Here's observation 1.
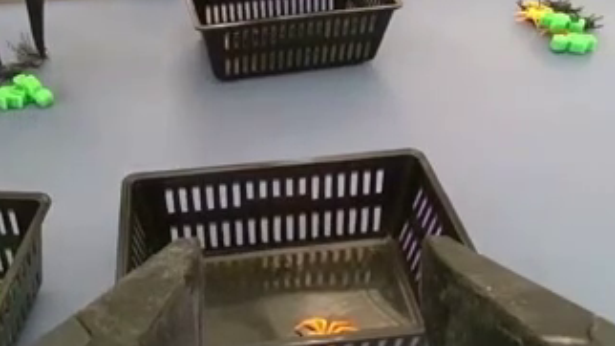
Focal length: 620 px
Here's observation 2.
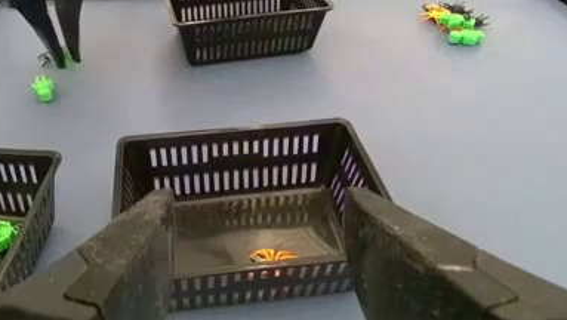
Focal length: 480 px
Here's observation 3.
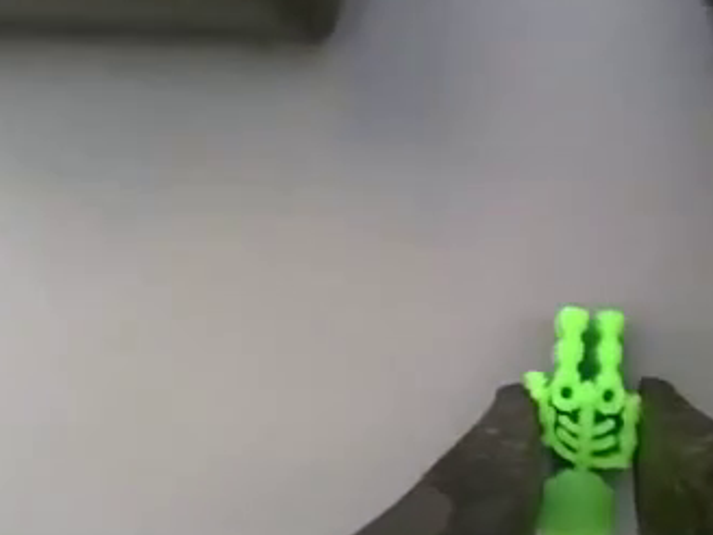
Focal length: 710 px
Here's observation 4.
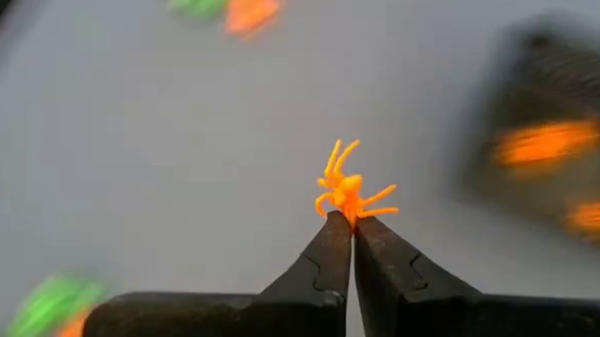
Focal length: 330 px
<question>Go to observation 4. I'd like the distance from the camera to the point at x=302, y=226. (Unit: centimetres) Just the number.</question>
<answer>22.2</answer>
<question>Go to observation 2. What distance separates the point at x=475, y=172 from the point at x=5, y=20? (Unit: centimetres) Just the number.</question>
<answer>52.2</answer>
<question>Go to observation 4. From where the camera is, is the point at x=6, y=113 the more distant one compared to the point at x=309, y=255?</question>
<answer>yes</answer>
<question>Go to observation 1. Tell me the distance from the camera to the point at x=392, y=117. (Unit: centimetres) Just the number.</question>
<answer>44.6</answer>
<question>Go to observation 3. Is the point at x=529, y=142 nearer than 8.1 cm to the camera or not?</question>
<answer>no</answer>
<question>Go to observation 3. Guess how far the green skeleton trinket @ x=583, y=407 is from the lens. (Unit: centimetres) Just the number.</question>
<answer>9.5</answer>
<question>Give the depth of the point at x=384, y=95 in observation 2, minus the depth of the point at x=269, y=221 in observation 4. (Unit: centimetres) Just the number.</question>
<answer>22.7</answer>
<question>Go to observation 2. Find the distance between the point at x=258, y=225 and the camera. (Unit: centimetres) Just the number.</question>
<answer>32.6</answer>
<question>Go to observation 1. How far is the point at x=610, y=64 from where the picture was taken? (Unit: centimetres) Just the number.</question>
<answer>51.1</answer>
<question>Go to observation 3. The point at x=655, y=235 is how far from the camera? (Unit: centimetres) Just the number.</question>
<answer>10.5</answer>
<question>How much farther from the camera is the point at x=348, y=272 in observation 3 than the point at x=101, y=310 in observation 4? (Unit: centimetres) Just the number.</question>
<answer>8.8</answer>
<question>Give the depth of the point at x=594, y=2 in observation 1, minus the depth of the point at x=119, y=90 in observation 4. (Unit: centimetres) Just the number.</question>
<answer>34.7</answer>
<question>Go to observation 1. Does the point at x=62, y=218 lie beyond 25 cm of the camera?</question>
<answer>yes</answer>
